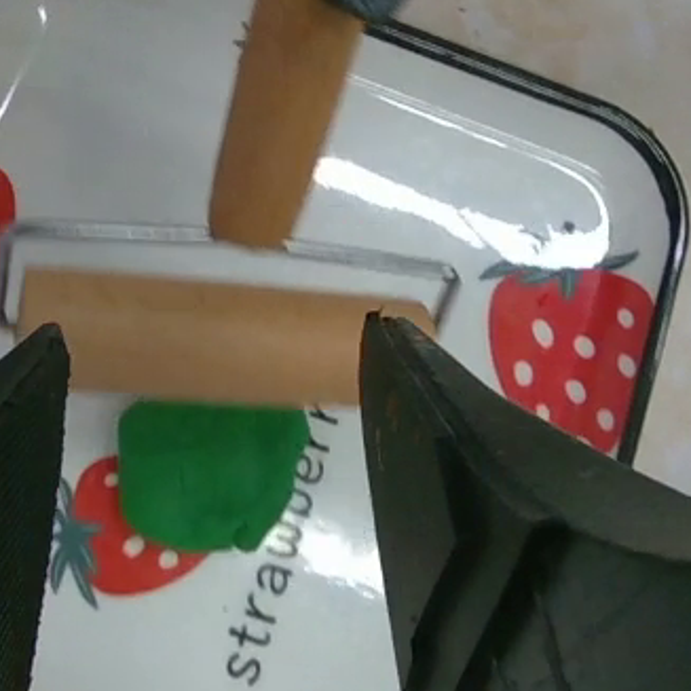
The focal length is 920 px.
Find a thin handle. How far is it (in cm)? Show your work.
Pixel: (301, 43)
Edges: (248, 32), (352, 58)
Size in pixels = √((352 − 248)² + (58 − 32)²) = 107 px
Real size ≈ 2.2 cm
Depth = focal length × real size / size in pixels = 920 × 2.2 / 107 = 18.9 cm
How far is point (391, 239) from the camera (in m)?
0.33
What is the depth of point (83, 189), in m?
0.33
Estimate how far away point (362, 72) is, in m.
0.34
